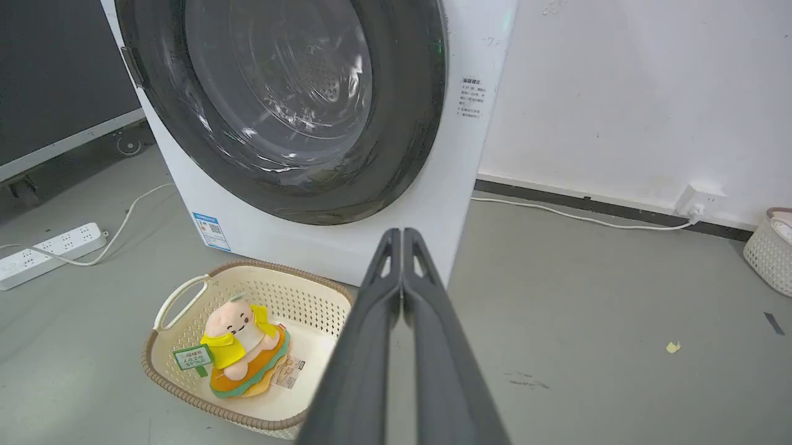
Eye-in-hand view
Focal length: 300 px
<question>Tell me how wide the plush toy at (249,343) is.</question>
<answer>That'd be about 0.135 meters.</answer>
<question>Kindly provide the distance between the cream basket at (306,301) and the power strip at (72,245).</question>
<answer>About 0.693 meters, straight-line.</answer>
